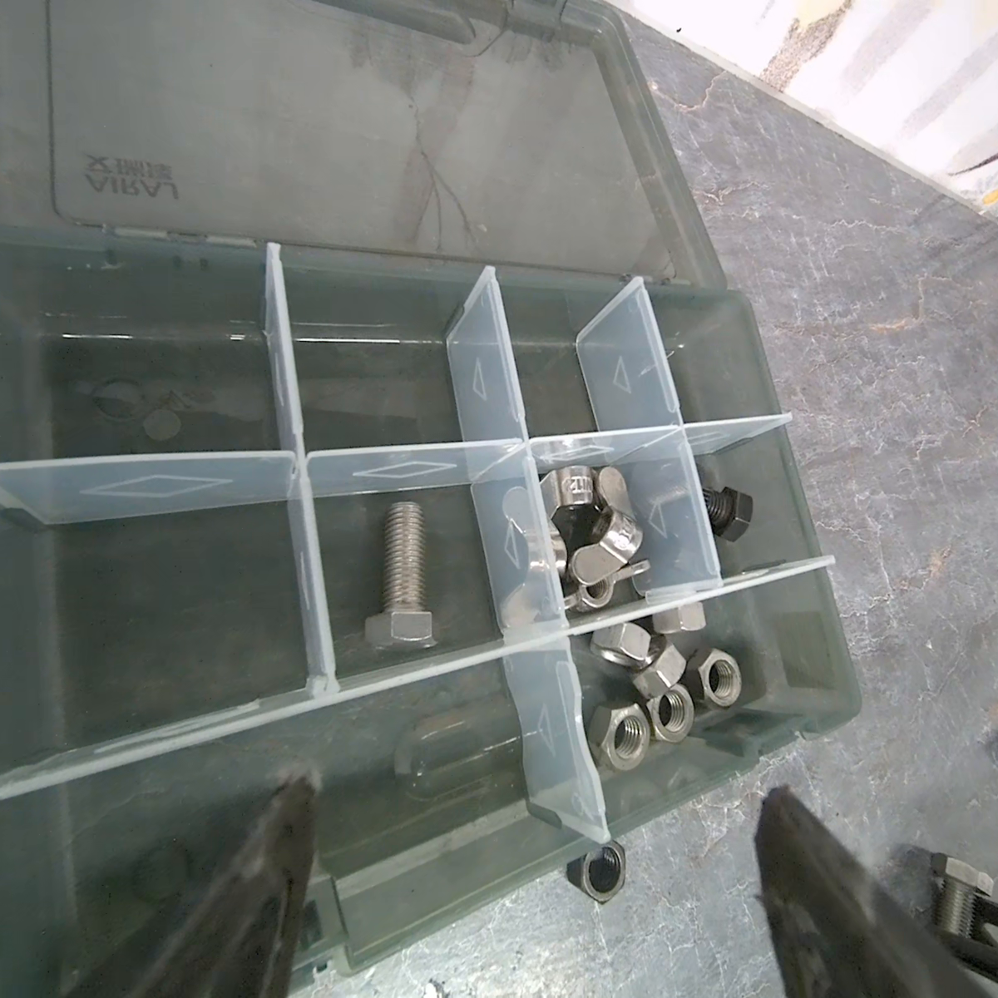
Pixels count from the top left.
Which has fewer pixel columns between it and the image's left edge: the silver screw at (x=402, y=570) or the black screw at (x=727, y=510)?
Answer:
the silver screw
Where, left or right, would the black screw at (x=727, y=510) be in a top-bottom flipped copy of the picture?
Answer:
right
